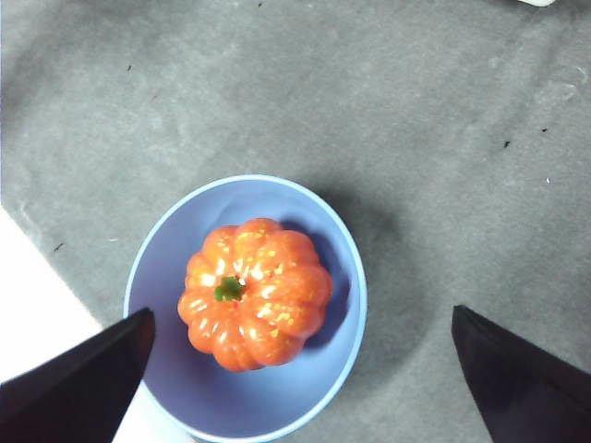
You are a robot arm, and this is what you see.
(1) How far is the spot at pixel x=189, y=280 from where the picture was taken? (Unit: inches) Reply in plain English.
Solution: The spot at pixel x=189, y=280 lies at roughly 8.8 inches from the camera.
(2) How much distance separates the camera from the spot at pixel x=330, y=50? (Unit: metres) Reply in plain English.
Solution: The spot at pixel x=330, y=50 is at a depth of 0.298 metres.
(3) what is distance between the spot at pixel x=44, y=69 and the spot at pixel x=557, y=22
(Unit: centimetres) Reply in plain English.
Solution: distance from the spot at pixel x=44, y=69 to the spot at pixel x=557, y=22 is roughly 41.5 centimetres
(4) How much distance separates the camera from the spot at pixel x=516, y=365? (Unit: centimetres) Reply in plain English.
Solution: Relative to the camera, the spot at pixel x=516, y=365 sits at a depth of 9.0 centimetres.
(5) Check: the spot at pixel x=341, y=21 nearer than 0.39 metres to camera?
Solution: yes
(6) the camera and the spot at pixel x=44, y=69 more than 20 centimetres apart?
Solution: yes
